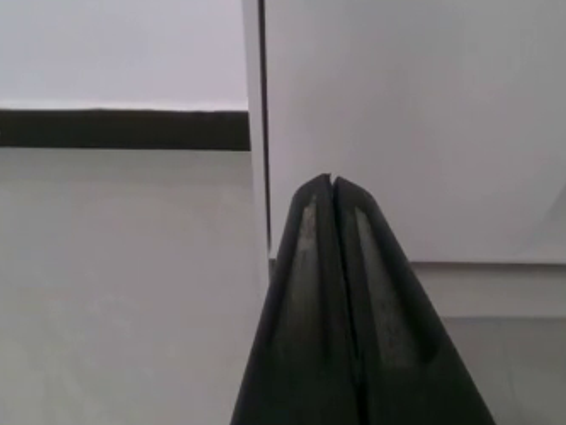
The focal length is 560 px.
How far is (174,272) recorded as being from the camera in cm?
72.3

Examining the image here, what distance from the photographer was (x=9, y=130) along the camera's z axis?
80.7cm

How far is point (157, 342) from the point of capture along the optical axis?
0.669m

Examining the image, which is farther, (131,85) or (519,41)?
(131,85)

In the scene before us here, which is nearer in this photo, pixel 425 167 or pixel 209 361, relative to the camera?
pixel 425 167

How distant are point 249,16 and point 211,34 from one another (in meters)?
0.373

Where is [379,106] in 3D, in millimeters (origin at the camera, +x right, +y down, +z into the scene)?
(70, -77, 406)

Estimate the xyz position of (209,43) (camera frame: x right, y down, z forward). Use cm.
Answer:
(-9.2, -21.3, 70.6)

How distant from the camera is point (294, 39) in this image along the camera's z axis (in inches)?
14.15

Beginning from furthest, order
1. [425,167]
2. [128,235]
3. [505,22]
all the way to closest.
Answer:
[128,235] → [425,167] → [505,22]

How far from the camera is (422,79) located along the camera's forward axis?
387 mm

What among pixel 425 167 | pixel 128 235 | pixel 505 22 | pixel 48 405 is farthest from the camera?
pixel 128 235

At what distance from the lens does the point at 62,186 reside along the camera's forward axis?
798 mm

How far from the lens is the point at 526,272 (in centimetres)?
70.7

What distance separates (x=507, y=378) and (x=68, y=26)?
68.0 cm

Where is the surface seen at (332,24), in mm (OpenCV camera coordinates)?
(31, -118, 351)

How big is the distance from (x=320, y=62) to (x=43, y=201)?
0.554 m

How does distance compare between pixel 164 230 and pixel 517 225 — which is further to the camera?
pixel 164 230

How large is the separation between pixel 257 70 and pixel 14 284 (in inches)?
19.74

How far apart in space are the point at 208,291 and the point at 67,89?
33.9 cm

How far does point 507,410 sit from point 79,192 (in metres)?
0.625

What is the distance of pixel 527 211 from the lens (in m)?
0.508

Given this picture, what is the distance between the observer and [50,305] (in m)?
0.695
